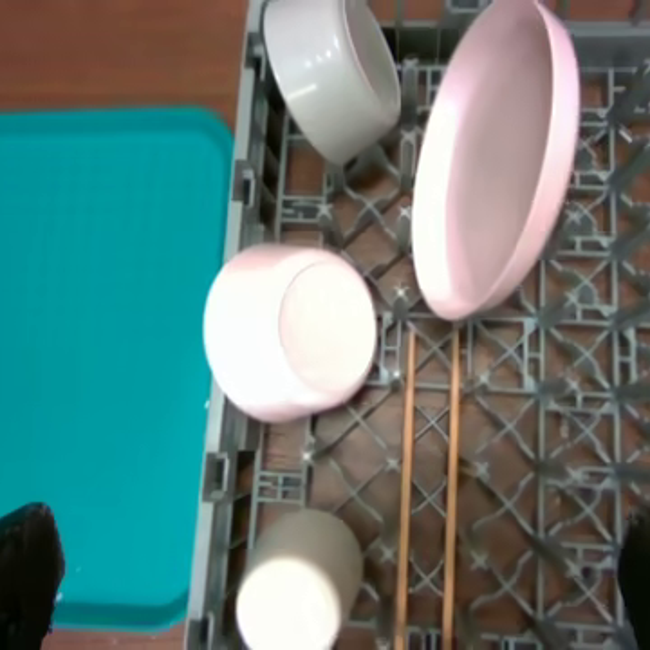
the chopsticks at pixel <452, 488> forward offset from the gripper tips along the approach axis	259 mm.
